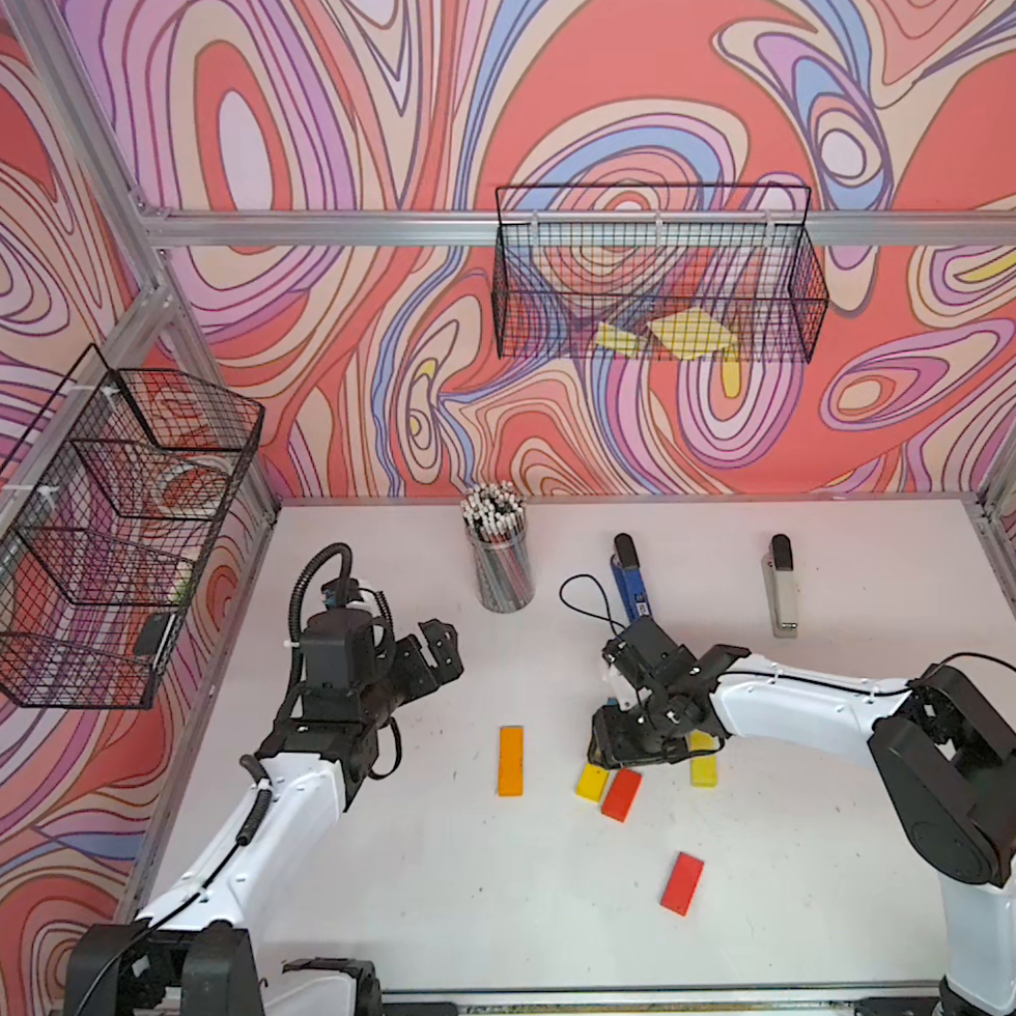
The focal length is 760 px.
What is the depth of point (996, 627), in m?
1.08
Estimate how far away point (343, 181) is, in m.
0.89
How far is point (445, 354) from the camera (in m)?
1.07
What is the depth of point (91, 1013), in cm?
40.7
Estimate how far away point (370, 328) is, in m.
1.04
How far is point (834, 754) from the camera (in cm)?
59.6
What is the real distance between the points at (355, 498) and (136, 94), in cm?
60.2
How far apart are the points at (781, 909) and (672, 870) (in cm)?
12.5
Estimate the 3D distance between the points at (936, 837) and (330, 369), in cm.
95.8
